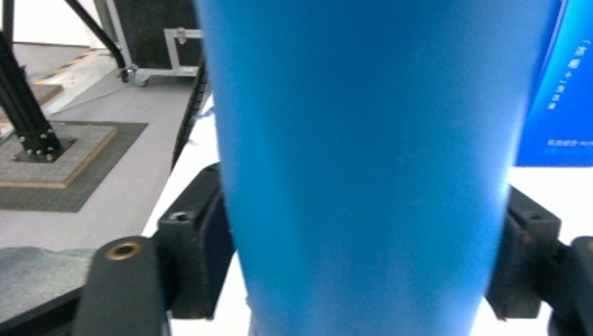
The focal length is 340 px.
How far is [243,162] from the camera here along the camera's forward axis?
6.5 cm

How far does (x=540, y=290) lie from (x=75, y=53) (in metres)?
3.09

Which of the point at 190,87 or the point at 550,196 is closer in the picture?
the point at 550,196

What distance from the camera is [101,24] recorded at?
6.687 feet

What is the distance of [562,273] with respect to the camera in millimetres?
66

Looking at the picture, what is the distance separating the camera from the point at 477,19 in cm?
4.6

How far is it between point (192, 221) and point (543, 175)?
32.3 cm

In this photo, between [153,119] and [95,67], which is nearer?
[153,119]

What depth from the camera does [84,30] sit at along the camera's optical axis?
2520 millimetres

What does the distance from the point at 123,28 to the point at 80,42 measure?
3.395 ft

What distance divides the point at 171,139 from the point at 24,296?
1342 millimetres

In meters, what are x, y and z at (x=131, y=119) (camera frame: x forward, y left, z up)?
(1.753, 0.844, 0.252)

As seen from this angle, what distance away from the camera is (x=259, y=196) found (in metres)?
0.07

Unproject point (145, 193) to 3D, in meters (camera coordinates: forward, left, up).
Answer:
(1.295, 0.569, -0.097)

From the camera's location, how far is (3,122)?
163.2 centimetres

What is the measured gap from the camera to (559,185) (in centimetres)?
27.7

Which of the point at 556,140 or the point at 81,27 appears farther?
the point at 81,27

